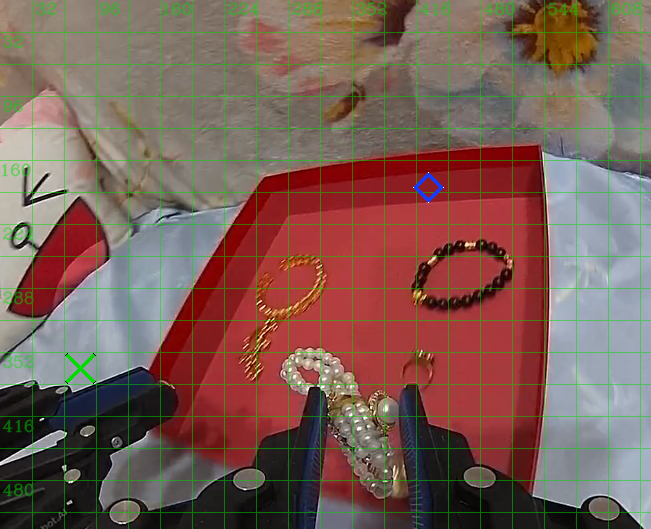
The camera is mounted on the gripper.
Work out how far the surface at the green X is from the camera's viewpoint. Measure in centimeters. The depth is 37.8 cm.
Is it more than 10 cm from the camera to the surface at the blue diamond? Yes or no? Yes
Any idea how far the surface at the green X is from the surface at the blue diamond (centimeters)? Around 39.1 cm, point to point.
